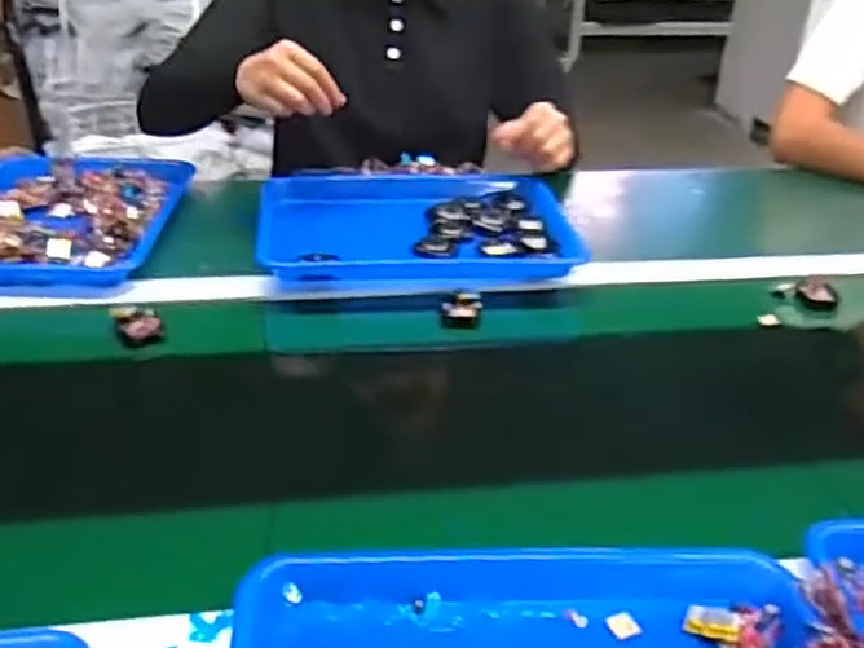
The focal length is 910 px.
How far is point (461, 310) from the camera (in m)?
0.870
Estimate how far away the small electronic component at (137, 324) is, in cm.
83.5
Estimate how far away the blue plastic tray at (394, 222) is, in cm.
101.3
